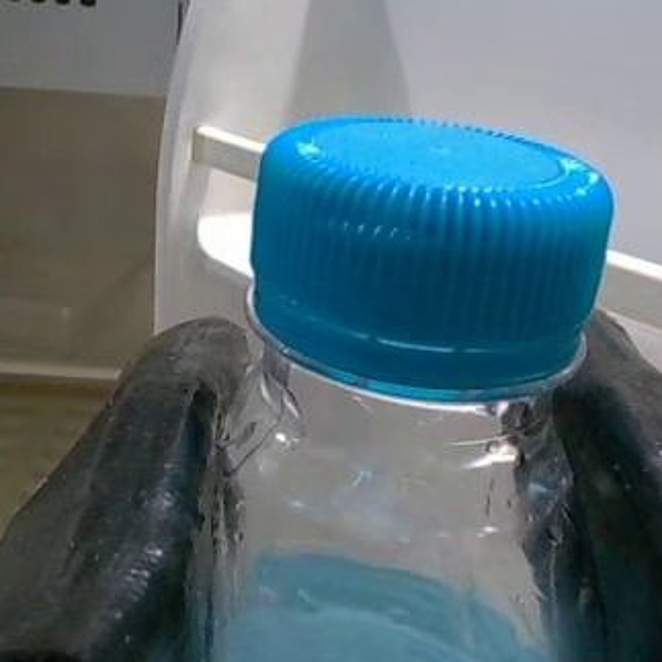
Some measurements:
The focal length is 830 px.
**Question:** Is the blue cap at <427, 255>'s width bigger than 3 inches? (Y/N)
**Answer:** N

